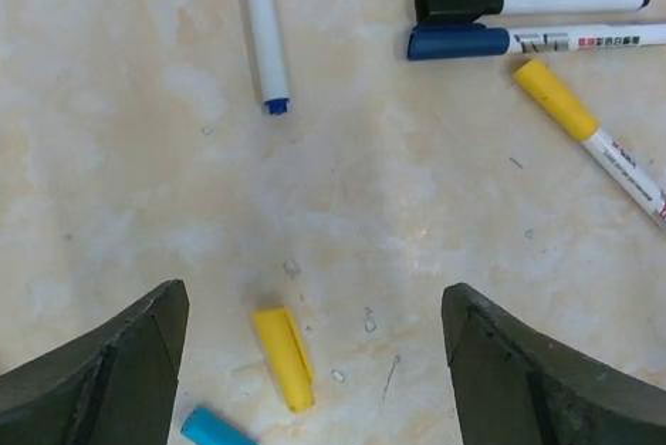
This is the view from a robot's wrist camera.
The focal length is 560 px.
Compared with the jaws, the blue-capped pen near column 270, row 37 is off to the left.
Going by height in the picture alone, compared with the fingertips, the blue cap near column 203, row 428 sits lower.
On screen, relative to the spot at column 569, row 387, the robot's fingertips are higher.
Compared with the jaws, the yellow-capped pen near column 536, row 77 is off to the right.
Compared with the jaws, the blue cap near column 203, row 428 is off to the left.
